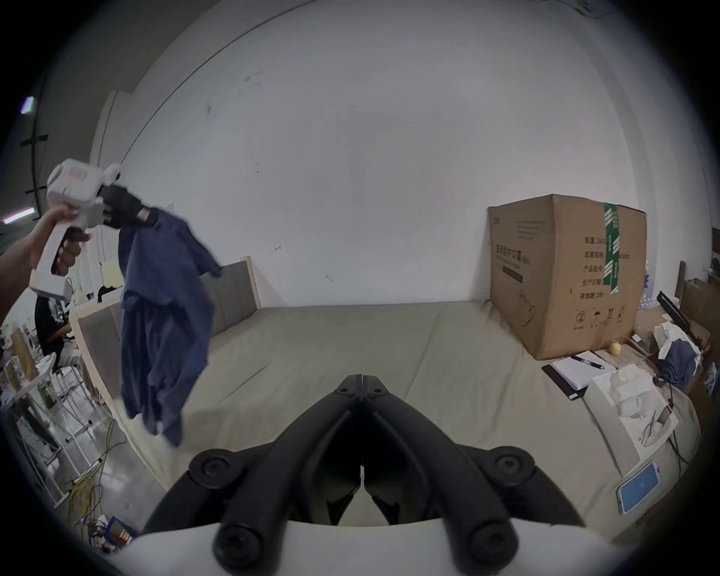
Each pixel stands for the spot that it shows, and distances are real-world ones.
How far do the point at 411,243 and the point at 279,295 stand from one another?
929mm

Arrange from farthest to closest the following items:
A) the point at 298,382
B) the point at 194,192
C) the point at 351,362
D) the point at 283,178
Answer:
the point at 194,192 → the point at 283,178 → the point at 351,362 → the point at 298,382

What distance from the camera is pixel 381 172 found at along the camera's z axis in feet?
3.362

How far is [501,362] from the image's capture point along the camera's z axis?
0.539 m

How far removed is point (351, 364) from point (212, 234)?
5.092 ft

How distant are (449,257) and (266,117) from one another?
4.964 feet

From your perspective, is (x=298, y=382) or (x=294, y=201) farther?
(x=294, y=201)

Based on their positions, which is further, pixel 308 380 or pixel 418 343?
pixel 418 343

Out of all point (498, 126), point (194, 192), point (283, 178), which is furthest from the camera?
point (194, 192)

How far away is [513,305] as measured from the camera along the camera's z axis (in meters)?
0.728

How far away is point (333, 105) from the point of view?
0.958 meters

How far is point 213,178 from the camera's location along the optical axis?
1.296m

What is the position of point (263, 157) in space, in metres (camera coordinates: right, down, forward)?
(-0.644, -0.873, 1.156)

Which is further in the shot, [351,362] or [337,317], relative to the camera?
[337,317]

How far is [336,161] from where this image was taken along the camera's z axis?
106.4cm

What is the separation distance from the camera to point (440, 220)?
102.3 centimetres

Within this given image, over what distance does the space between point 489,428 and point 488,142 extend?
123.9 cm

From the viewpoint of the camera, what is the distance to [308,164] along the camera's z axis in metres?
1.106

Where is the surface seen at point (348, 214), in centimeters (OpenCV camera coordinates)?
(-6.0, -41.1, 113.7)

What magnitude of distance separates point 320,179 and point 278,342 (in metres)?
0.908

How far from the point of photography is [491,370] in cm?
51.5

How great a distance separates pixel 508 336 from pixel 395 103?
4.169 ft

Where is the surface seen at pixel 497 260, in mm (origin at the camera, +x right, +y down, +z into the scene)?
(677, -136, 905)
